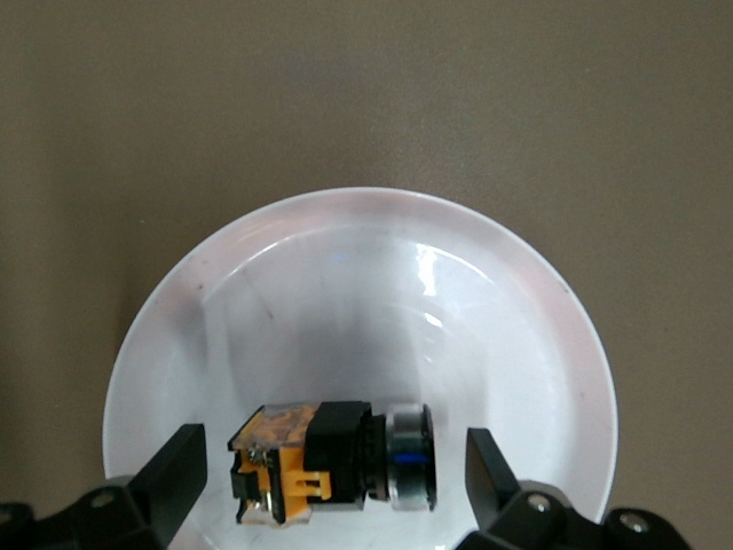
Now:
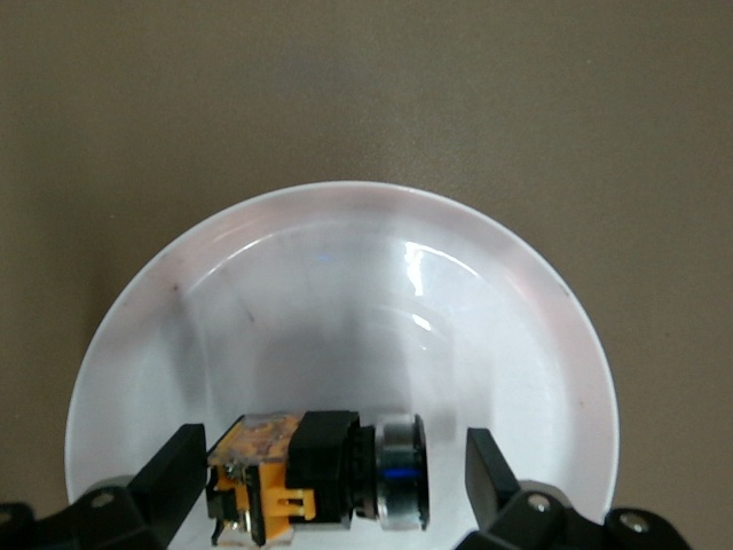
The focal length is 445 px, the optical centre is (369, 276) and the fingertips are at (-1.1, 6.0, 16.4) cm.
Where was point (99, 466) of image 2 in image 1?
[132, 453]
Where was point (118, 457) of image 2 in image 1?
[149, 444]
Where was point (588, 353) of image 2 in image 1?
[588, 348]
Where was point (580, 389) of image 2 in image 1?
[580, 381]
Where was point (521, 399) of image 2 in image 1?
[524, 391]
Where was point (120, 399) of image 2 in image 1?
[151, 391]
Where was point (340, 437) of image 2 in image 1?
[353, 425]
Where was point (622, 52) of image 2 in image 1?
[620, 59]
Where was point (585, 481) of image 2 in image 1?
[586, 471]
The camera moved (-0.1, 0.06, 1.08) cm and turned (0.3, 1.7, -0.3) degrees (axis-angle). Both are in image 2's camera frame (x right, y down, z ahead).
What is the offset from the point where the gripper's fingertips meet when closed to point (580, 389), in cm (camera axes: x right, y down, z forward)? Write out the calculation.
Same point in image 1: (580, 381)
Lens distortion: small
Without the rotation = (580, 381) rotated by (-0.3, -1.7, 0.3) degrees = (564, 383)
Disparity in x = 564 - 580 = -16 px
Pixels from centre = 564 - 369 = 195 px
Depth = (focal length · move right - pixels from centre · move ahead) / disparity = (445 · (-0.1) - 195 · 1.08) / (-16) = (-44.5 - 210.6) / (-16) = -255.1 / (-16) = 15.9 cm
Right of the camera = (x - centre x) · depth / focal length = (580 - 369) · 15.9 / 445 = 7.5 cm
Down from the camera = (y - centre y) · depth / focal length = (389 - 276) · 15.9 / 445 = 4.0 cm
Offset = (right, down, depth) - fingertips = (7.5, 4.0, 15.9) - (-1.1, 6.0, 16.4) = (8.6, -2.0, -0.5) cm
Between the fingers? no
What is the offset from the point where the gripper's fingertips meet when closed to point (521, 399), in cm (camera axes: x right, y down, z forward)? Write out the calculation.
Same point in image 1: (524, 391)
Lens distortion: small
Without the rotation = (524, 391) rotated by (-0.3, -1.7, 0.3) degrees = (509, 393)
Disparity in x = 509 - 521 = -12 px
Pixels from centre = 509 - 369 = 140 px
Depth = (focal length · move right - pixels from centre · move ahead) / disparity = (445 · (-0.1) - 140 · 1.08) / (-12) = (-44.5 - 151.2) / (-12) = -195.7 / (-12) = 16.3 cm
Right of the camera = (x - centre x) · depth / focal length = (521 - 369) · 16.3 / 445 = 5.6 cm
Down from the camera = (y - centre y) · depth / focal length = (399 - 276) · 16.3 / 445 = 4.5 cm
Offset = (right, down, depth) - fingertips = (5.6, 4.5, 16.3) - (-1.1, 6.0, 16.4) = (6.7, -1.5, -0.1) cm
Between the fingers? no
